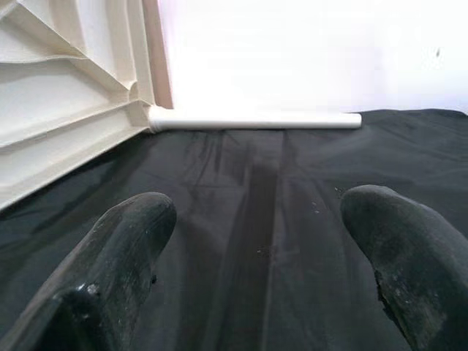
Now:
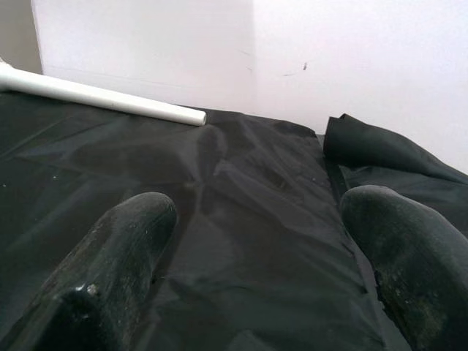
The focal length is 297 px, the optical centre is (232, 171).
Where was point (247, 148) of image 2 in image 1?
[427, 139]
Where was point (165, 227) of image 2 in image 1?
on the gripper
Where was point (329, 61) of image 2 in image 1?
out of view
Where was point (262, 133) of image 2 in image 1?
[426, 123]
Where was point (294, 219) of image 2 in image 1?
out of view
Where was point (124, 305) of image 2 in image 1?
on the gripper
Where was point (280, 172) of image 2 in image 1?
out of view
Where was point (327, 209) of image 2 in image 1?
out of view
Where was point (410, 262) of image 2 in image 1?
on the gripper
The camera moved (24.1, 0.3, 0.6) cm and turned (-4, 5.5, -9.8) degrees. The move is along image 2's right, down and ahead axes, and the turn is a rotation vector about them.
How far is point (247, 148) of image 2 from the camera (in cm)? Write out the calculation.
In image 1: (427, 139)
Lens distortion: small
Without the rotation = (427, 139) rotated by (4, -5.5, 9.8) degrees = (394, 150)
Shift in x = 394 − 247 = 147 px
Pixels from centre = 394 − 232 = 162 px
Depth = (focal length × move right − pixels from centre × move ahead) ÷ shift = (297 × 24.1 − 162 × 0.6) ÷ 147 = (7157.7 − 97.2) ÷ 147 = 7060.5 ÷ 147 = 48.0 cm
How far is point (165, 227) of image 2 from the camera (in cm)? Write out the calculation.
In image 1: it moves with the camera, so can't triangulate
Depth by eye ≈ 9.2 cm
